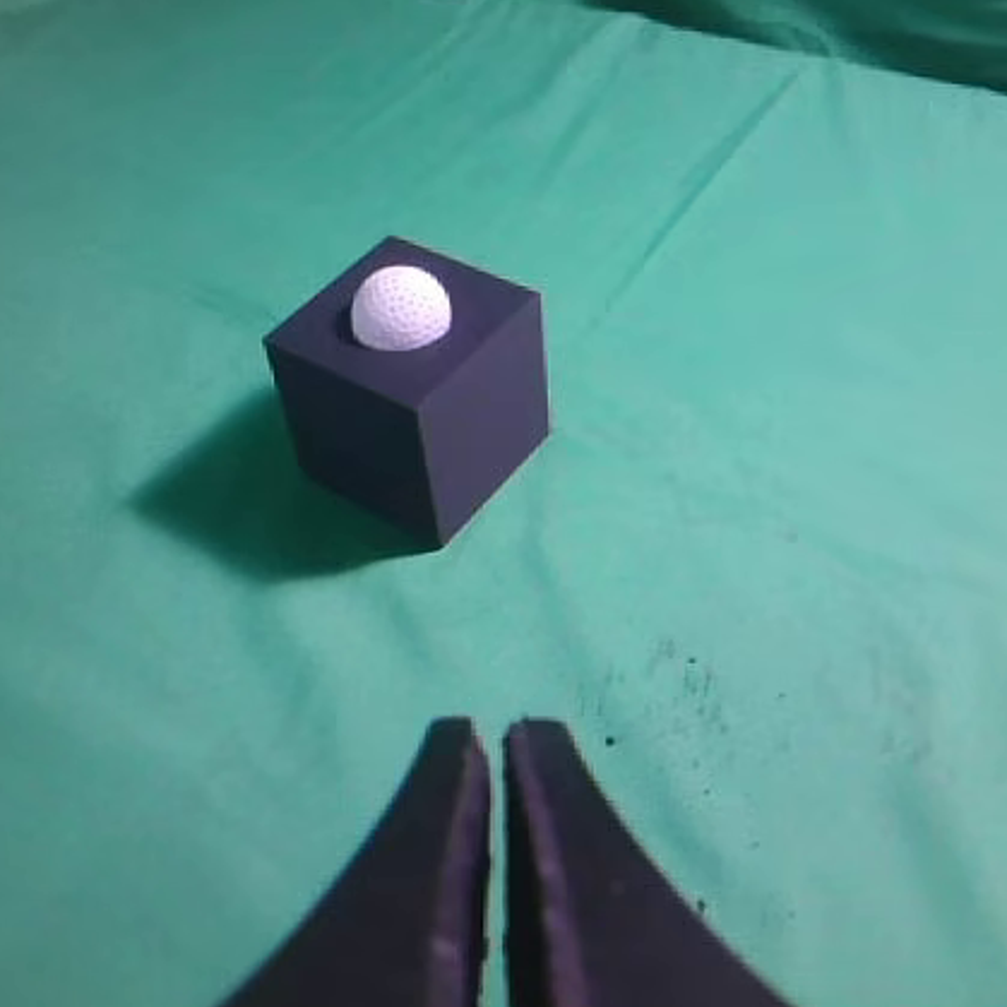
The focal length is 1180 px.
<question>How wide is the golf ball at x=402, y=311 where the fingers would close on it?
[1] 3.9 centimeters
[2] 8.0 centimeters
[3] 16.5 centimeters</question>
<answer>1</answer>
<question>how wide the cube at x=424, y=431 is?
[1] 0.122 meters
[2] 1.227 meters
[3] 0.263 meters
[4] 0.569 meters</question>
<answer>1</answer>
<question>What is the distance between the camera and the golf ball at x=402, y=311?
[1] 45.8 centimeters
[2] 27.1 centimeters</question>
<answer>1</answer>
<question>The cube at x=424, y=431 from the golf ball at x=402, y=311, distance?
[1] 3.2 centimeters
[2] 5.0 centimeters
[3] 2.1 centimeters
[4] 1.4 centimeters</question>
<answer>2</answer>
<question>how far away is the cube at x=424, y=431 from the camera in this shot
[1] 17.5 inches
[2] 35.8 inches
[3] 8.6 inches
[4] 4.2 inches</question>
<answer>1</answer>
